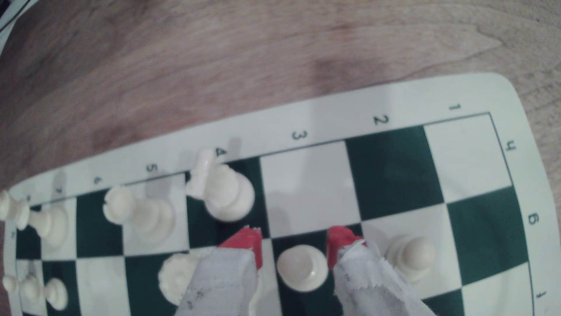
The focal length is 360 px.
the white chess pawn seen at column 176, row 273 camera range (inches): 3.7
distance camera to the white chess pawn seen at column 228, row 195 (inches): 5.4
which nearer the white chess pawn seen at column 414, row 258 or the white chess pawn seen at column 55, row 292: white chess pawn seen at column 414, row 258
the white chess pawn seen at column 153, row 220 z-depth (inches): 5.5
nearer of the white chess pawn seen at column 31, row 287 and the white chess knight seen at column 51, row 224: white chess pawn
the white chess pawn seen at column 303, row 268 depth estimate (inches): 5.1
